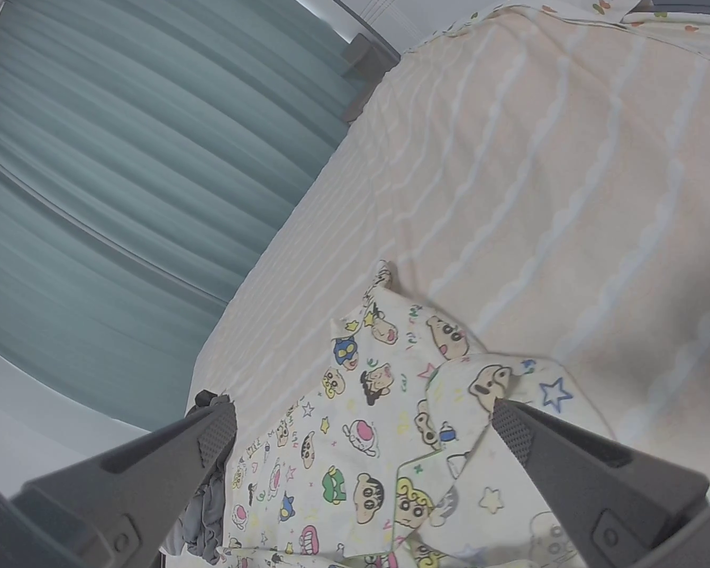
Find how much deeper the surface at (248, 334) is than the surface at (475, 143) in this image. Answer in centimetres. 56.2 centimetres
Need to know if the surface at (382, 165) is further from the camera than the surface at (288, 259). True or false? False
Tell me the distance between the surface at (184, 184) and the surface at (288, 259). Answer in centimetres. 92.4 centimetres
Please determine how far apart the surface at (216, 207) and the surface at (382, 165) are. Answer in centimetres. 118.8 centimetres
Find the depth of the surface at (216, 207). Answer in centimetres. 141.5 centimetres
